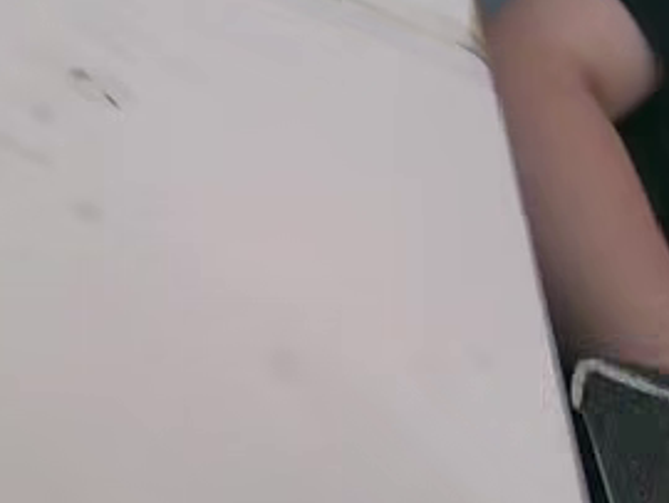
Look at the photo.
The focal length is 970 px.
In camera coordinates, the point at x=538, y=11 has a depth of 59.1cm.
A string stretched from the point at x=650, y=13 to the point at x=301, y=26 would measure 30.2cm.
The range from the camera to the point at x=457, y=358 is 23.9cm.
When the point at x=301, y=26 and the point at x=449, y=375 are compared by camera distance, the farther is the point at x=301, y=26.
The distance from the camera to the point at x=650, y=13 is 58.1cm.
